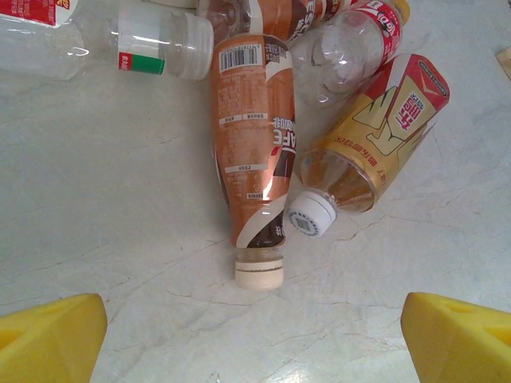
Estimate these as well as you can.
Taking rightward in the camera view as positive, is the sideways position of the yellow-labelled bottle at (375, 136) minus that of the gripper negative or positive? positive
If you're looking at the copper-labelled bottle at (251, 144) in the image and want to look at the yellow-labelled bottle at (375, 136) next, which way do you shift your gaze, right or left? right
